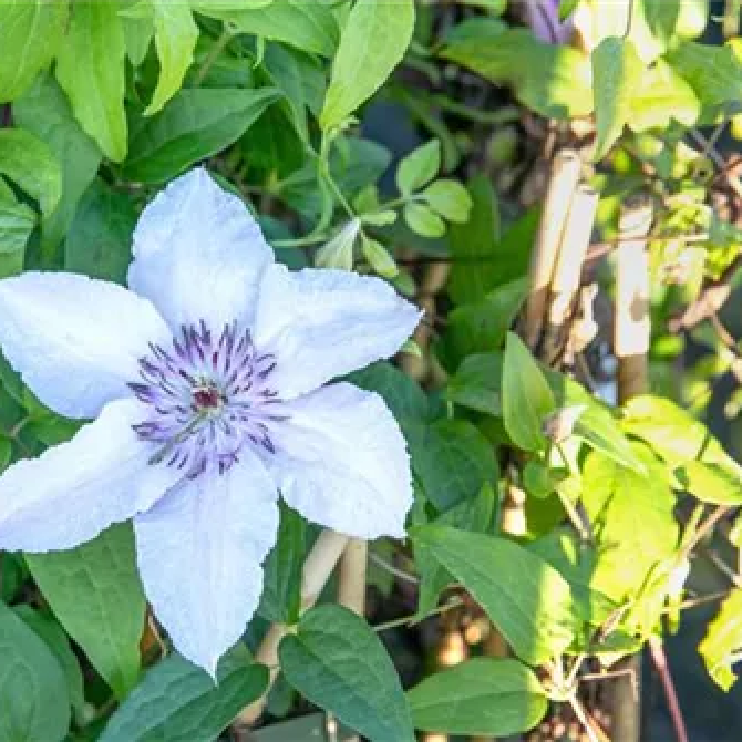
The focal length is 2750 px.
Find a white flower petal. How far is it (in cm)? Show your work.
Location: (209, 557)
Edges: (184, 656), (240, 457)
Size in pixels = √((240 − 184)² + (656 − 457)²) = 207 px
Real size ≈ 6.1 cm
Depth = focal length × real size / size in pixels = 2750 × 6.1 / 207 = 81.0 cm
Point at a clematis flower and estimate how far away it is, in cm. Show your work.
Location: (202, 410)
Edges: (140, 574), (273, 255)
Size in pixels = √((273 − 140)² + (574 − 255)²) = 346 px
Real size ≈ 10.3 cm
Depth = focal length × real size / size in pixels = 2750 × 10.3 / 346 = 81.9 cm
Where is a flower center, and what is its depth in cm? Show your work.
Location: (207, 399)
Edges: (173, 466), (238, 328)
Size in pixels = √((238 − 173)² + (466 − 328)²) = 153 px
Real size ≈ 4.5 cm
Depth = focal length × real size / size in pixels = 2750 × 4.5 / 153 = 80.9 cm
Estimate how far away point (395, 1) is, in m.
0.83
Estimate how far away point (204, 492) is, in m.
0.82
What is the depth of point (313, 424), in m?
0.82
